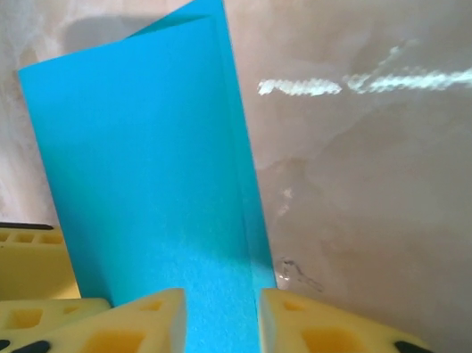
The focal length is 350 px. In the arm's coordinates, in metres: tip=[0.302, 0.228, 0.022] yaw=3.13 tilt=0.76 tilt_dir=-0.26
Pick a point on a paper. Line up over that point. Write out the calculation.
Paper: pixel (138, 119)
Going straight down, the gripper lands at: (249, 287)
Offset right in the picture: about -0.037 m
Offset up in the picture: about 0.046 m
Picture right, in the arm's axes = (cos(yaw), sin(yaw)) = (cos(3.13), sin(3.13)) = (-1.000, 0.012)
Picture up, in the arm's axes = (-sin(yaw), cos(yaw)) = (-0.012, -1.000)
Move = offset right * picture right + offset up * picture up = -0.037 * (-1.000, 0.012) + 0.046 * (-0.012, -1.000) = (0.036, -0.046) m
New position = tip + move = (0.302, 0.228) + (0.036, -0.046) = (0.338, 0.182) m
Length of the move = sqrt(0.036^2 + (-0.046)^2) = 0.058 m
Already lined up (within 0.02 m)? 0.058 >= 0.02, so no
